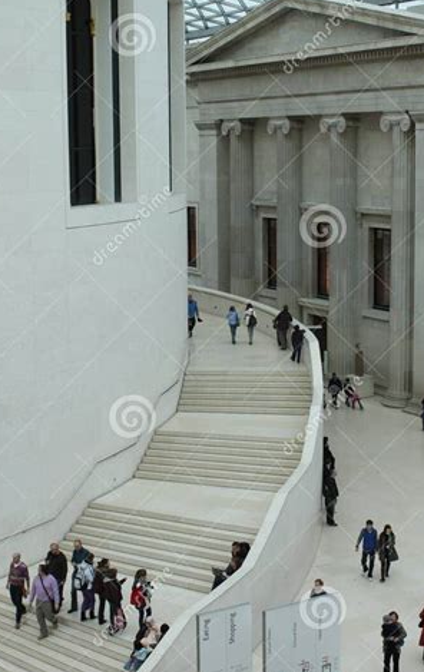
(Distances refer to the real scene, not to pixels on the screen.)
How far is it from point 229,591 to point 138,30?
12.8 meters

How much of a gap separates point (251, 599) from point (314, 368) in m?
9.90

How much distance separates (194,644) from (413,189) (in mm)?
21745

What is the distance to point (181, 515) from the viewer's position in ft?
72.4

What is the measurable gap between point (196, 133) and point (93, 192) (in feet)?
82.8

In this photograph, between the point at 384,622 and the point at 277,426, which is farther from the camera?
the point at 277,426

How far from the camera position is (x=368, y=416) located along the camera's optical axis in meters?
35.0

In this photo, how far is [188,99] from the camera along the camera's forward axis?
47745 mm

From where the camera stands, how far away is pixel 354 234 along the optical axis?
3840cm

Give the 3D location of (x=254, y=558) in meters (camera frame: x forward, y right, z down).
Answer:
(18.47, 0.70, 3.70)

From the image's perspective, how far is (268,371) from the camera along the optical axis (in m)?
29.1

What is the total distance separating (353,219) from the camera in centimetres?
3831

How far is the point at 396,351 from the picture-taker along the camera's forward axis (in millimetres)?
35981

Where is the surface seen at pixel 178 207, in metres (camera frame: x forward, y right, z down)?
(28.45, -0.86, -3.31)

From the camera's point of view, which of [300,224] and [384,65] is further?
[300,224]

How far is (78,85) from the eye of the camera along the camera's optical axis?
23.4 meters

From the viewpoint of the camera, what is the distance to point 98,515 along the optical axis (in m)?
22.8

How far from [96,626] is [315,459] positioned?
7.07 metres

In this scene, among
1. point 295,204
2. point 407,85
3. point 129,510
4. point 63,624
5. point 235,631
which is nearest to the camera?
point 235,631

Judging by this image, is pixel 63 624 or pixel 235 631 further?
pixel 63 624

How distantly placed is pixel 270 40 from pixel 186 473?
838 inches

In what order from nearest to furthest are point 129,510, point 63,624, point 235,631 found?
point 235,631 → point 63,624 → point 129,510

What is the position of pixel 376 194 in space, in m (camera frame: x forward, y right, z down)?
(37.40, 5.54, -4.79)
